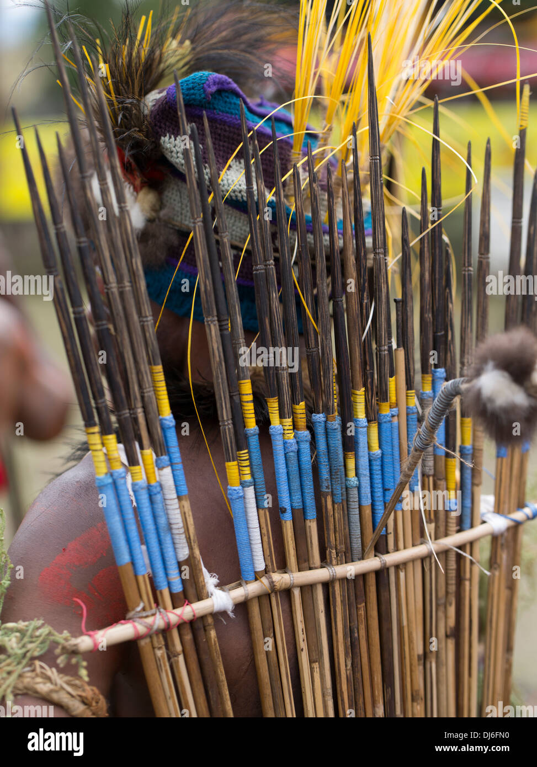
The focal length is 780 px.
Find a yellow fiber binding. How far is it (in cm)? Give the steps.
Pixel: (247, 403)
Opposite edges: (245, 379), (250, 428)
Size in pixels = sqrt((250 - 245)^2 + (428 - 379)^2) = 49 px
True size ≈ 4.0 cm
Distance = focal length * true size / size in pixels = 780 * 4.0 / 49 = 63.7 cm
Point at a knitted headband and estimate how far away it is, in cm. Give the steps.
Pixel: (231, 187)
Opposite edges: (182, 316), (224, 76)
Size in pixels = sqrt((224 - 182)^2 + (316 - 76)^2) = 244 px
True size ≈ 21.8 cm
Distance = focal length * true size / size in pixels = 780 * 21.8 / 244 = 69.7 cm
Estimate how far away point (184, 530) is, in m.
0.63
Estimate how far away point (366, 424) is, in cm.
69.1
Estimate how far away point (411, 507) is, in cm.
73.3
